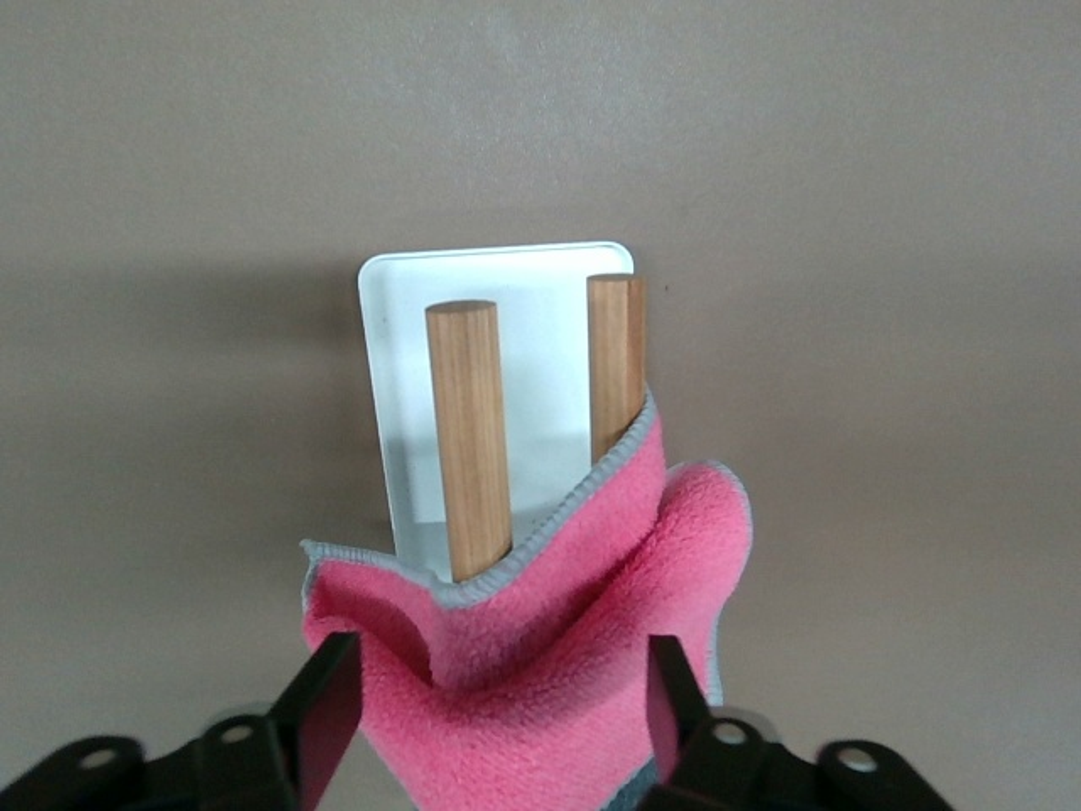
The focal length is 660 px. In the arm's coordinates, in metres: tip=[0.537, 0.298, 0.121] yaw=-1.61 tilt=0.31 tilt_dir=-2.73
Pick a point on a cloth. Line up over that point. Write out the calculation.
Cloth: at (504, 676)
Spot straight below the gripper: (504, 660)
Gap right in the picture ~ 0.000 m
Gap up in the picture ~ 0.004 m
Picture right, in the arm's axes = (cos(yaw), sin(yaw)) = (cos(-1.61), sin(-1.61)) = (-0.039, -0.999)
Picture up, in the arm's axes = (-sin(yaw), cos(yaw)) = (0.999, -0.039)
Move = gap right * picture right + gap up * picture up = 0.000 * (-0.039, -0.999) + 0.004 * (0.999, -0.039) = (0.004, 0.000) m
Goal = tip + move = (0.537, 0.298) + (0.004, 0.000) = (0.541, 0.298) m
Length of the move = sqrt(0.004**2 + 0.000**2) = 0.004 m
Lined up before moving (within 0.02 m)? 0.004 < 0.02, so yes
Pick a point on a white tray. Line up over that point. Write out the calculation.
White tray: at (534, 283)
Spot straight below the gripper: (504, 660)
Gap right in the picture ~ 0.024 m
Gap up in the picture ~ 0.073 m
Picture right, in the arm's axes = (cos(yaw), sin(yaw)) = (cos(-1.61), sin(-1.61)) = (-0.039, -0.999)
Picture up, in the arm's axes = (-sin(yaw), cos(yaw)) = (0.999, -0.039)
Move = gap right * picture right + gap up * picture up = 0.024 * (-0.039, -0.999) + 0.073 * (0.999, -0.039) = (0.072, -0.027) m
Goal = tip + move = (0.537, 0.298) + (0.072, -0.027) = (0.609, 0.271) m
Length of the move = sqrt(0.072**2 + (-0.027)**2) = 0.077 m
Lined up before moving (within 0.02 m)? 0.077 >= 0.02, so no
